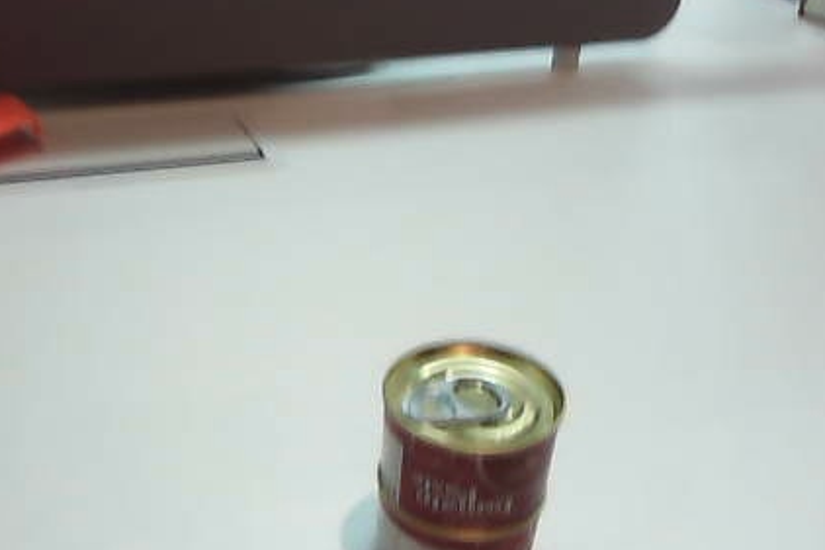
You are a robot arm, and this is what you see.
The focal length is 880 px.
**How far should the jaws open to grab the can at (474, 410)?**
~48 mm.

